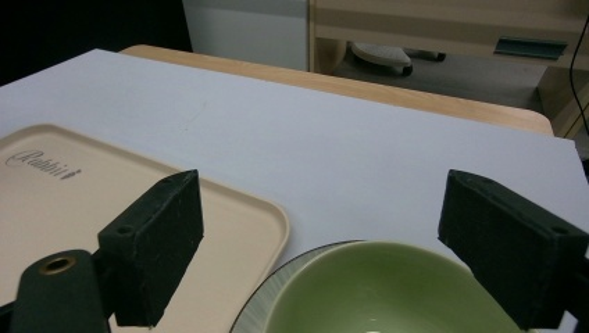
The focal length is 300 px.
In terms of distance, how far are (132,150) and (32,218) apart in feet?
0.349

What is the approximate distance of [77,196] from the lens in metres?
0.295

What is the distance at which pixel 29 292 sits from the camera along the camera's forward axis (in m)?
0.052

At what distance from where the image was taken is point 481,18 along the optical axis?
3.708 ft

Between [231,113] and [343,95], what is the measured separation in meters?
0.177

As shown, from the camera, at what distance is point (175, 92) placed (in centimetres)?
46.0

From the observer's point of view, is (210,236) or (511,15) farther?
(511,15)

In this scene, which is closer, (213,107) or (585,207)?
(585,207)

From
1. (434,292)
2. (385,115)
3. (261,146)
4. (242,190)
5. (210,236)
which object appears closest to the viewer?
(434,292)

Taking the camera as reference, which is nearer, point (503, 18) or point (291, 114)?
point (291, 114)

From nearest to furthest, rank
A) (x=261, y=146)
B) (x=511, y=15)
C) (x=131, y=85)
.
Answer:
(x=261, y=146), (x=131, y=85), (x=511, y=15)

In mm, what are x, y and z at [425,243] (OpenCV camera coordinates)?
(106, 62, 242)

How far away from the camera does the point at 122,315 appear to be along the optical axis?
0.065m

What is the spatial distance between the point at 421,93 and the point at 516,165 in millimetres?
195

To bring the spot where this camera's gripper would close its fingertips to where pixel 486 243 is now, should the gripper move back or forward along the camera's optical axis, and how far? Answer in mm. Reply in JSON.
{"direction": "back", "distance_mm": 34}

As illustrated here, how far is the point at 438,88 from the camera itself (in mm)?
1618

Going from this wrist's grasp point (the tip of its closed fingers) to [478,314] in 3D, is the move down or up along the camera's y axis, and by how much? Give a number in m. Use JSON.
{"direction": "down", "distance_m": 0.067}

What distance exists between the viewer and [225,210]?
0.274 metres

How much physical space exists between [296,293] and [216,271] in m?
0.100

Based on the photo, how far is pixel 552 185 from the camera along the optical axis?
0.285m

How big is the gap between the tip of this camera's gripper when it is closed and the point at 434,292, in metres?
0.105

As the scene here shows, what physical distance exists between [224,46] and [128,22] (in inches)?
21.02

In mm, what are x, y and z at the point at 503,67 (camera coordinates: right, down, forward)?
(1254, -593, 1792)

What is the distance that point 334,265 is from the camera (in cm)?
16.3

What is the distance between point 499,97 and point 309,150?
5.265 ft

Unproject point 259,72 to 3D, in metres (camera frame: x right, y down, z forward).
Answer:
(-0.062, -0.168, 0.541)

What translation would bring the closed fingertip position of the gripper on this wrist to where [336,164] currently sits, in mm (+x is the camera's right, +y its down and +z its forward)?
(36, -8, 206)
